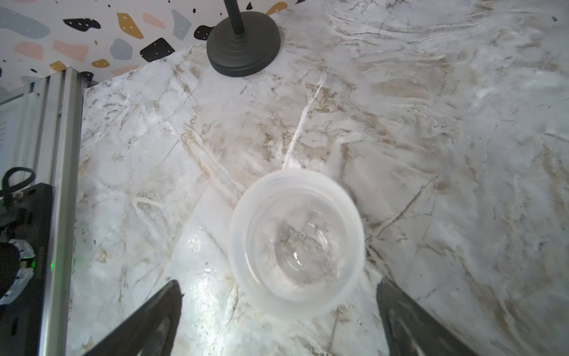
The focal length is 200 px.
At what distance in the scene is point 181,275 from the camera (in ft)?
0.684

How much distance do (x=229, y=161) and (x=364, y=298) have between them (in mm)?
195

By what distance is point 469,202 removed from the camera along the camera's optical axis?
19.5 centimetres

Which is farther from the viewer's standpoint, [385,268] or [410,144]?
[410,144]

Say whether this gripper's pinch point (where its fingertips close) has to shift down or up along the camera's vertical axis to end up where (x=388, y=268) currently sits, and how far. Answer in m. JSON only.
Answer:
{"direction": "down", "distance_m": 0.029}

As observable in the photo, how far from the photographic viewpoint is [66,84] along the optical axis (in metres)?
0.342

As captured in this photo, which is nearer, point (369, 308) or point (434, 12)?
point (369, 308)

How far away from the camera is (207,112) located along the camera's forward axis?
279 mm

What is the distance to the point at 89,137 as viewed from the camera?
294 mm

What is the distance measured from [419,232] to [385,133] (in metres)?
0.106

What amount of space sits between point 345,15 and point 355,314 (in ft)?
1.214

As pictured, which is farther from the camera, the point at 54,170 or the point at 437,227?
the point at 54,170

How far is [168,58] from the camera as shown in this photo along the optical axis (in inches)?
12.99

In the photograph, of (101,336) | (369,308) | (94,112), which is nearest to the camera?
(369,308)

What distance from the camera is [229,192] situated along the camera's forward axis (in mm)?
233

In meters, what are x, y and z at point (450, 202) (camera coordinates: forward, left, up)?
(0.197, -0.169, -0.024)

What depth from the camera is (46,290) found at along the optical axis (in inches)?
8.70

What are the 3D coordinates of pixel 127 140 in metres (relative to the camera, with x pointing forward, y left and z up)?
(0.281, 0.217, 0.048)

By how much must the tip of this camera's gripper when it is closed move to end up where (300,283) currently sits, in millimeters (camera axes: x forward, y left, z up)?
(95, -18, -44)

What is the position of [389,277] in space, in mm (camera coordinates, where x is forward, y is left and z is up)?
(183, -100, -86)

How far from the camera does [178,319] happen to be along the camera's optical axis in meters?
0.094

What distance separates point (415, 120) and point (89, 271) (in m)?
0.406

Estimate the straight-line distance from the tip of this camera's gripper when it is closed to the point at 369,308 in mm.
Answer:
128

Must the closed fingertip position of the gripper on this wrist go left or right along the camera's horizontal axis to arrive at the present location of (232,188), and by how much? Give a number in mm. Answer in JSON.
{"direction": "left", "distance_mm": 57}

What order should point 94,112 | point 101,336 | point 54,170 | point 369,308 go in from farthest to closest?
point 94,112 > point 54,170 > point 101,336 > point 369,308

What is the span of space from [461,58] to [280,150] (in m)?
0.255

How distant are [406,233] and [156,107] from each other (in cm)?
35.6
